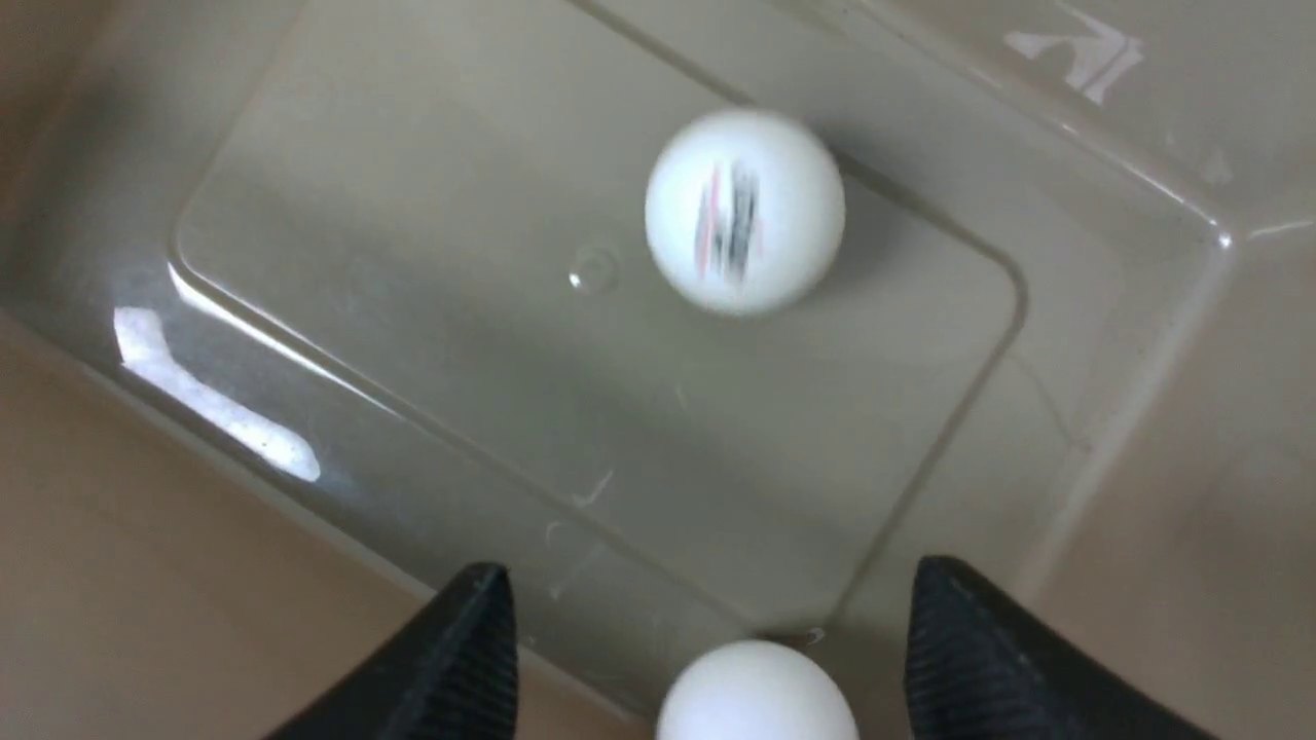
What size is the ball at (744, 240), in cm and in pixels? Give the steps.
Real size ≈ 3.8 cm
Edges: (744, 109), (744, 315)
Apparent size = 315 - 109 = 206 px
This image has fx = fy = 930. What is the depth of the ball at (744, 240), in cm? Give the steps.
Distance = focal length · real size / apparent size = 930 · 3.8 / 206 = 17.2 cm
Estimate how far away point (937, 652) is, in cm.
10.5
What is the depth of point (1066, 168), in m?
0.21
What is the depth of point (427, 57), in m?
0.21
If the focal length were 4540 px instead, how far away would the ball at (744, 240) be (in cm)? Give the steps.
Distance = focal length · real size / apparent size = 4540 · 3.8 / 206 = 83.7 cm
